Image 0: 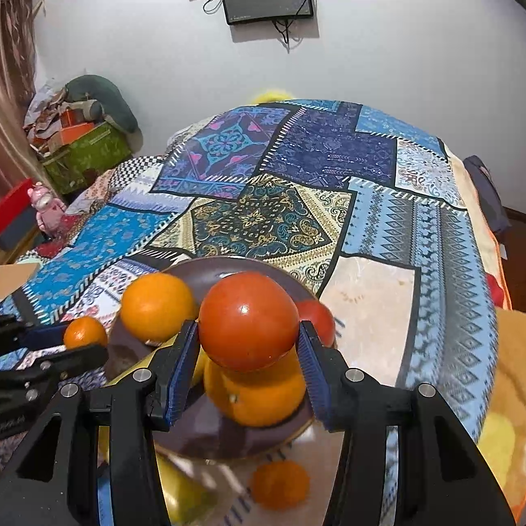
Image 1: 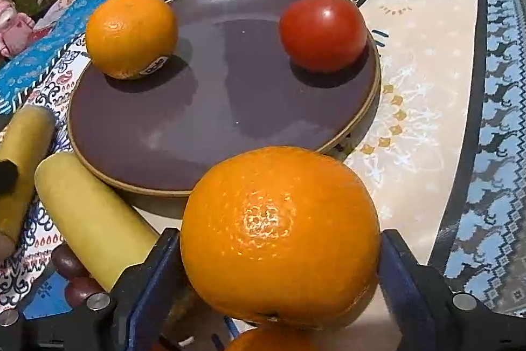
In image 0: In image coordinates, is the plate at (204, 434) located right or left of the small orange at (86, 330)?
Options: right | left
right

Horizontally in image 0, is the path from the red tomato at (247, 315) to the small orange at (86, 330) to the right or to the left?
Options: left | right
left

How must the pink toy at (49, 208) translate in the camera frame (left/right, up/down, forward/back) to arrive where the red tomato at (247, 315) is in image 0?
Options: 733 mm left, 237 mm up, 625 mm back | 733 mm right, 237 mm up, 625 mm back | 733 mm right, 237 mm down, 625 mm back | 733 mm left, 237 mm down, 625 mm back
733 mm right, 237 mm down, 625 mm back

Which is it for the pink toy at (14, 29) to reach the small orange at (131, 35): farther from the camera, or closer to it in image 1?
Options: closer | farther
closer

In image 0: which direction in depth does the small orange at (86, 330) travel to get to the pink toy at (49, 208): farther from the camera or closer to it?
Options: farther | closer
farther

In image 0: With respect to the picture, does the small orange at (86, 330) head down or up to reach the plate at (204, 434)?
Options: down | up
down

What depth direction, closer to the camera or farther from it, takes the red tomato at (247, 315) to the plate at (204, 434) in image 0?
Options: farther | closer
farther

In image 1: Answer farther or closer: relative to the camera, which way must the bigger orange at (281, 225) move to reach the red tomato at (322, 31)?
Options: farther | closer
farther

